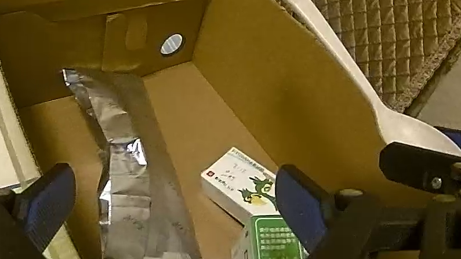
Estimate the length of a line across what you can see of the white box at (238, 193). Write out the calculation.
True span ≈ 4.6 cm
Edges: (225, 211), (261, 165)
Apparent span = √((261 - 225)² + (211 - 165)²) = 58 px
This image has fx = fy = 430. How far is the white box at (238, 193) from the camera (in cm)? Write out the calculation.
Distance from the camera = focal length × true span / apparent span = 430 × 4.6 / 58 = 34.1 cm
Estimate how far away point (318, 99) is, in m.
0.317
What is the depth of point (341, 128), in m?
0.303
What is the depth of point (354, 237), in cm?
7.6
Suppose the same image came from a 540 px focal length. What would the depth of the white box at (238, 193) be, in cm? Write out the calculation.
Distance from the camera = focal length × true span / apparent span = 540 × 4.6 / 58 = 42.8 cm
